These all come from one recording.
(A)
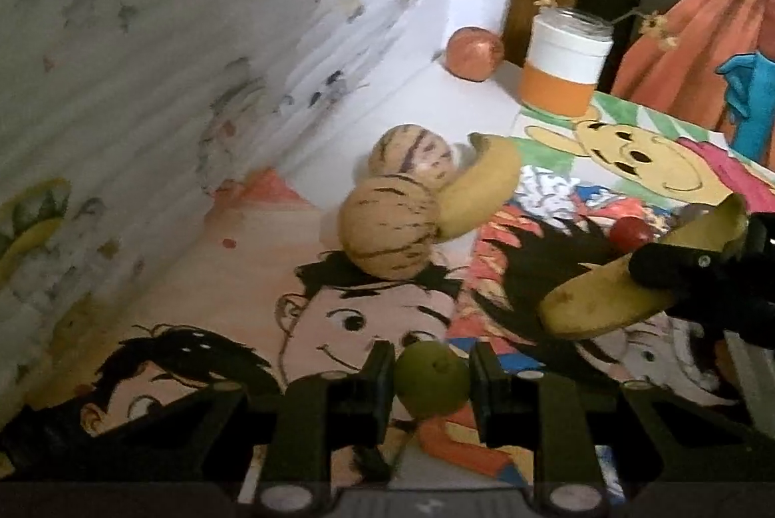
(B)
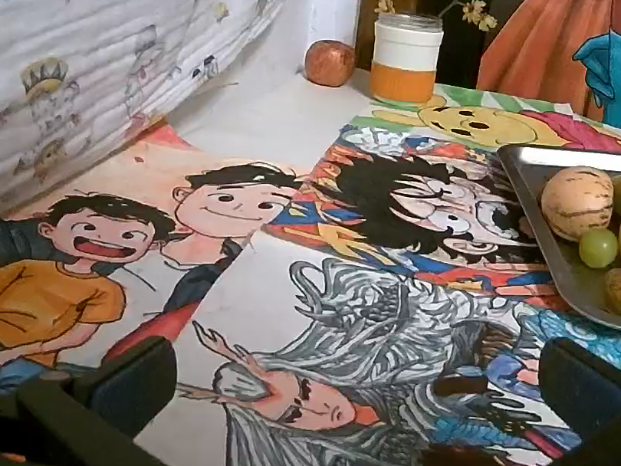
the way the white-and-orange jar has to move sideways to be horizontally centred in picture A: left.
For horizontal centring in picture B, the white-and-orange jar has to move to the left.
